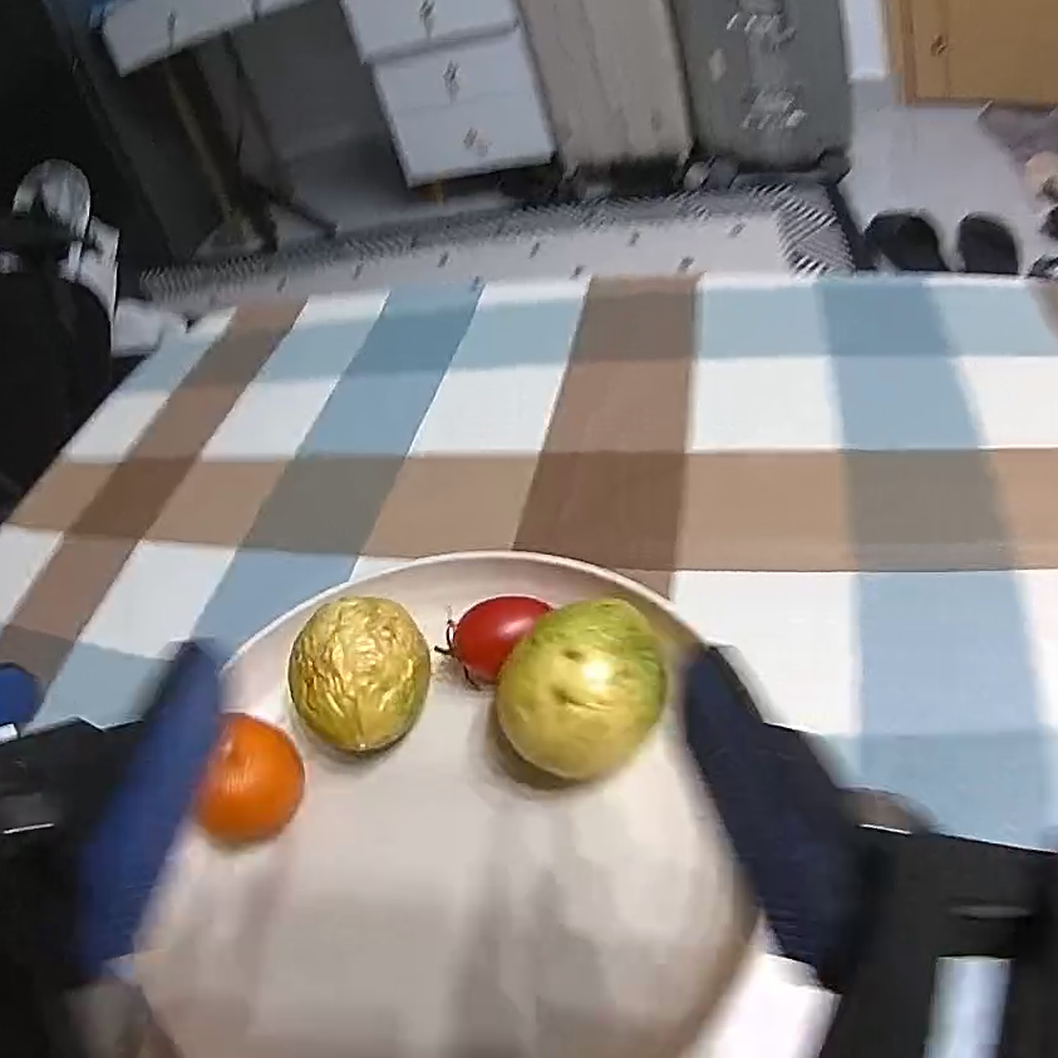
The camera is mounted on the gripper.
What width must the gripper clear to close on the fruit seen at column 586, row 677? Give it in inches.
Close to 2.1 in.

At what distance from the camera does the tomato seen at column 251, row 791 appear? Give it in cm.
The tomato seen at column 251, row 791 sits about 22.4 cm away.

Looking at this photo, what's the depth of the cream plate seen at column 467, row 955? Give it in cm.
Maybe 19.4 cm.

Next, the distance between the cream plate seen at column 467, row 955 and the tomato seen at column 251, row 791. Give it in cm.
Roughly 8.5 cm.

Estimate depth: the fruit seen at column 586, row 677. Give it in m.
Looks like 0.206 m.

